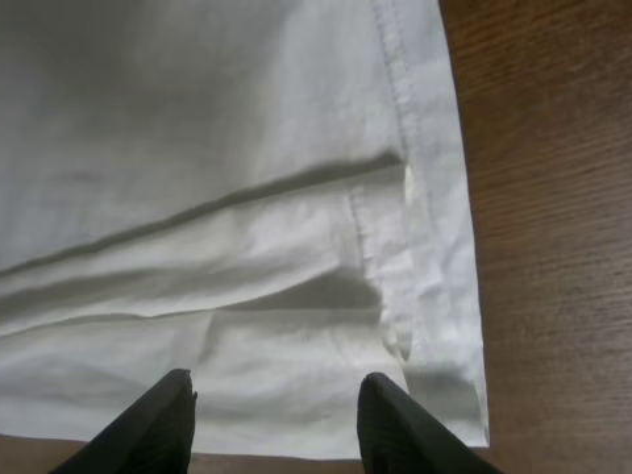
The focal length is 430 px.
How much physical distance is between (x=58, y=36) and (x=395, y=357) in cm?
20.4

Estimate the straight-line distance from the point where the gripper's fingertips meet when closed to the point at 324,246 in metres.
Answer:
0.09

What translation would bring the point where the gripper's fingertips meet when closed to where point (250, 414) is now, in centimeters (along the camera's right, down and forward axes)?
(-2.5, 5.7, 12.4)

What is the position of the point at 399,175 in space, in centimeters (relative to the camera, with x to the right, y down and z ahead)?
(3.1, -2.3, 16.4)

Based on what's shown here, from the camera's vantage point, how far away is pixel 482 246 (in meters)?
0.17

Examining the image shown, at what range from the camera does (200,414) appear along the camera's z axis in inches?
8.90

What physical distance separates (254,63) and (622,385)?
0.604 feet

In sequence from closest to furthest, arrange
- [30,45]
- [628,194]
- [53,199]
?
[628,194], [30,45], [53,199]

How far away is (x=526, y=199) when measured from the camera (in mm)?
157

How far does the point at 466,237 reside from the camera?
16.6cm

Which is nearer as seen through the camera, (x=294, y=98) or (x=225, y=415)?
(x=294, y=98)

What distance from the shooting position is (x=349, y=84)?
15.7 centimetres

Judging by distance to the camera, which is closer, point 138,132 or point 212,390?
point 138,132

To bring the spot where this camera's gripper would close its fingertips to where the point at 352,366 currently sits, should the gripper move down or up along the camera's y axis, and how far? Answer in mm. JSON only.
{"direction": "down", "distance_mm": 24}

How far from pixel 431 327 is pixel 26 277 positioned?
218mm

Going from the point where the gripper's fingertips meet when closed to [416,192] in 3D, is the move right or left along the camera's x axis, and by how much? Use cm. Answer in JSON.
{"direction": "right", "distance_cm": 4.7}

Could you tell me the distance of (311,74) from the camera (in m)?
0.16

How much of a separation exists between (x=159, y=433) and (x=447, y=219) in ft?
0.42

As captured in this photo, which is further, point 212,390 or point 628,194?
point 212,390

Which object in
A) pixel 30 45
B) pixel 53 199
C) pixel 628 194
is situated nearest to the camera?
pixel 628 194

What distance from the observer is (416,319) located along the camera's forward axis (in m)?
0.18

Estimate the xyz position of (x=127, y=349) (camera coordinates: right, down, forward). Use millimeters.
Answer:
(-103, 62, 225)

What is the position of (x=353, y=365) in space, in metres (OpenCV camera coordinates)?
(0.016, 0.057, 0.194)

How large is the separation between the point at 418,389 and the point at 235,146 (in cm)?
13.0

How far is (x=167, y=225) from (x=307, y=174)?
7.3cm

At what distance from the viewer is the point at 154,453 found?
0.07 metres

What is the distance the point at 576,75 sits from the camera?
0.14 m
